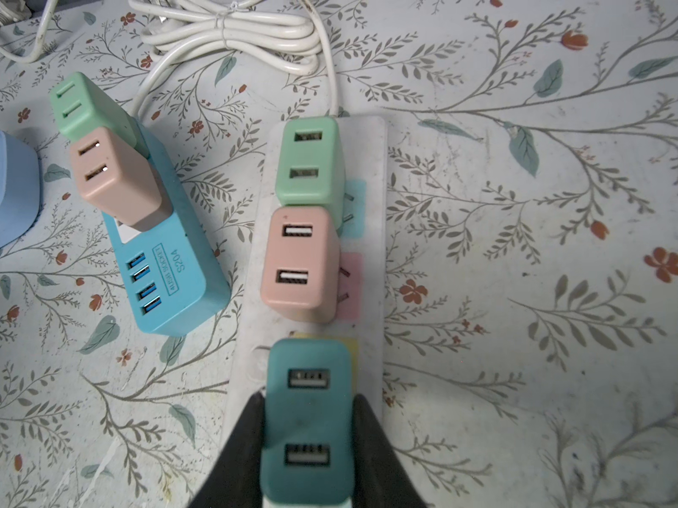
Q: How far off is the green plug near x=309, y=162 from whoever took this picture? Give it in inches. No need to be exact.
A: 5 inches
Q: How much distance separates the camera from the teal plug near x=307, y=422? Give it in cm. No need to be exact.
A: 8 centimetres
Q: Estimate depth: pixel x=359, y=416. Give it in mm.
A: 85 millimetres
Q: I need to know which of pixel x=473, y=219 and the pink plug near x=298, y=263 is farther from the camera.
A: pixel x=473, y=219
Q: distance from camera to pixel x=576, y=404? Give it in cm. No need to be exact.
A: 16 centimetres
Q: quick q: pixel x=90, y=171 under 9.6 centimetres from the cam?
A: no
